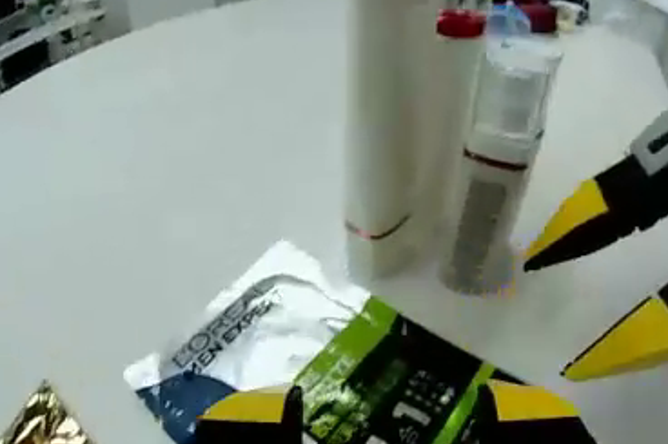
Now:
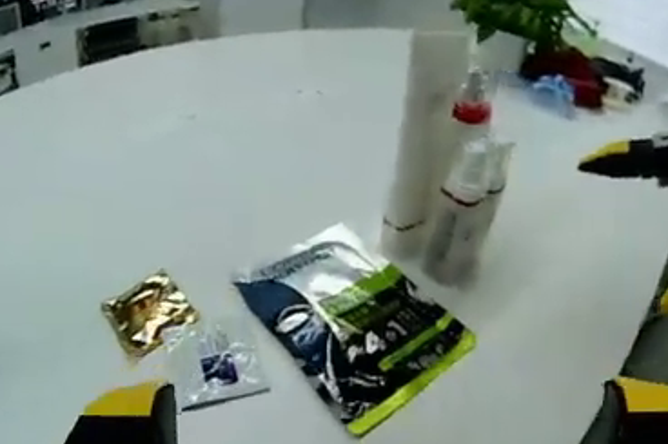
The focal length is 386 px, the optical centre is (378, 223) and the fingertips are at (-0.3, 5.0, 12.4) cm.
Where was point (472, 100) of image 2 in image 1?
[458, 2]
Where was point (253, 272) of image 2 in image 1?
[162, 364]
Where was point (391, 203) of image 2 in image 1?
[353, 195]
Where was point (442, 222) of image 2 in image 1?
[470, 201]
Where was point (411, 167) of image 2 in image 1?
[380, 127]
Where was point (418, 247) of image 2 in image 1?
[416, 256]
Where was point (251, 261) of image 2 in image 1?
[157, 347]
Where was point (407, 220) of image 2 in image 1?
[385, 219]
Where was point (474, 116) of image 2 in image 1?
[465, 28]
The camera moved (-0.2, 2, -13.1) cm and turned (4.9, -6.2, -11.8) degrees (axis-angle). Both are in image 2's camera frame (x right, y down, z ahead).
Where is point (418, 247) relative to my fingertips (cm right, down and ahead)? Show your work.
Match in image 1: (416, 256)
Lens distortion: small
With the camera's turn undone = (416, 256) rotated by (-4.9, 6.2, 11.8) degrees = (448, 302)
Disparity in y = 302 - 247 = 55 px
Pixels from centre = 302 - 223 = 79 px
Depth = (focal length * move down - pixels from centre * move ahead) / disparity = (386 * 2 - 79 * (-13.1)) / 55 = (772 - (-1034.9)) / 55 = 1806.9 / 55 = 32.9 cm
Right of the camera = (x - centre x) * depth / focal length = (418 - 378) * 32.9 / 386 = 3.4 cm
Down from the camera = (y - centre y) * depth / focal length = (247 - 223) * 32.9 / 386 = 2.0 cm
Offset = (right, down, depth) - fingertips = (3.4, 2.0, 32.9) - (-0.3, 5.0, 12.4) = (3.7, -3.0, 20.5) cm
Between the fingers? no
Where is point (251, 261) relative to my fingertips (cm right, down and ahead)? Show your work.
Match in image 1: (157, 347)
Lens distortion: too large to triangulate
Depth ~ 30.2 cm
Right of the camera ~ -10.4 cm
Down from the camera ~ 3.1 cm
Offset = (right, down, depth) - fingertips = (-10.4, 3.1, 30.2) - (-0.3, 5.0, 12.4) = (-10.1, -1.9, 17.8) cm
Between the fingers? no
